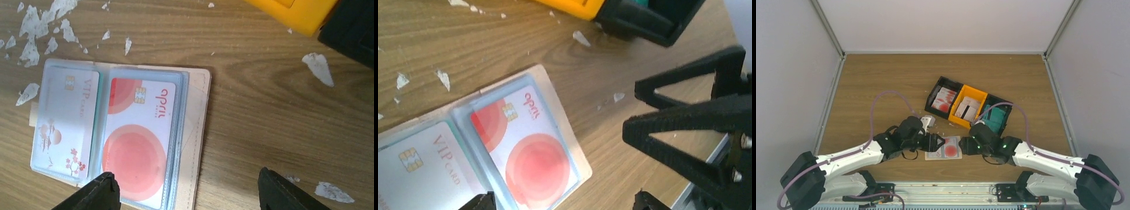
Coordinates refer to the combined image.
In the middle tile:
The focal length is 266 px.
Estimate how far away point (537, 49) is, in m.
0.223
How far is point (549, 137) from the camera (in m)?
0.203
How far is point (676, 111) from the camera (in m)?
0.146
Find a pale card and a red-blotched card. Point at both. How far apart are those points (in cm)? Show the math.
Pale card: pixel (406, 186), depth ≈ 14.0 cm
Red-blotched card: pixel (529, 146), depth ≈ 19.1 cm
Difference in the image plane ≈ 6.1 cm
Depth difference = 19.1 - 14.0 = 5.1 cm
Distance = √(difference in the image plane² + depth difference²) = √(6.1² + 5.1²) = 8.0 cm
